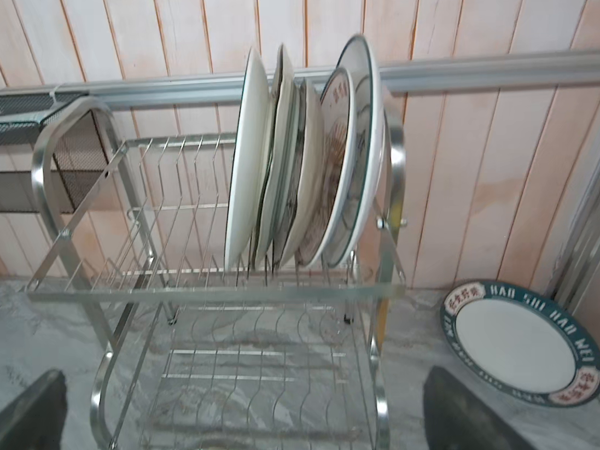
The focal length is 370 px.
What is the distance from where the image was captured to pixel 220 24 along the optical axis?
0.495m

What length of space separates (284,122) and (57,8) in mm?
455

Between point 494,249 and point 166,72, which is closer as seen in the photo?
point 166,72

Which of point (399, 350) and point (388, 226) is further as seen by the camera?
point (399, 350)

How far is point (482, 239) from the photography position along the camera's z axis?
26.96 inches

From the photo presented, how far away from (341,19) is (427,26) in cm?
11.5

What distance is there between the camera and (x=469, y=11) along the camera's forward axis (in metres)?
0.485

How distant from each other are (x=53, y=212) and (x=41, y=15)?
35.5 centimetres

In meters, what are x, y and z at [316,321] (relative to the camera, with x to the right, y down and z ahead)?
(0.022, 0.153, 0.673)

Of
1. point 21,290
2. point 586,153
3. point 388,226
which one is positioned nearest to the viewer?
point 388,226

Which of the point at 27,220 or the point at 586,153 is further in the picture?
the point at 27,220

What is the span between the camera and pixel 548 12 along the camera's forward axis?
48.6 centimetres

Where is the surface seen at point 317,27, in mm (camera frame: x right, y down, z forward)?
(22, -259, 496)

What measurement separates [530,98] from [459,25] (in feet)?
0.478

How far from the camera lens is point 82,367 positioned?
1.981 ft

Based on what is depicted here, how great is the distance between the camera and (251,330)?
25.95 inches

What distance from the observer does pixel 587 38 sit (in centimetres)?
50.2

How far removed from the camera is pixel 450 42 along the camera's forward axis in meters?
0.507

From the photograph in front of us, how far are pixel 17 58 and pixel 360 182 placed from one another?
585 millimetres

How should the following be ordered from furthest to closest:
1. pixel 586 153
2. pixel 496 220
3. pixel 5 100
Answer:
pixel 496 220 → pixel 586 153 → pixel 5 100

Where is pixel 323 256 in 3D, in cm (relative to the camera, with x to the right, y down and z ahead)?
(1.6, 2.2, 30.4)

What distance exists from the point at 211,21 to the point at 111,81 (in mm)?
182

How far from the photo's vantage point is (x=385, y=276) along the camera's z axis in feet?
1.022
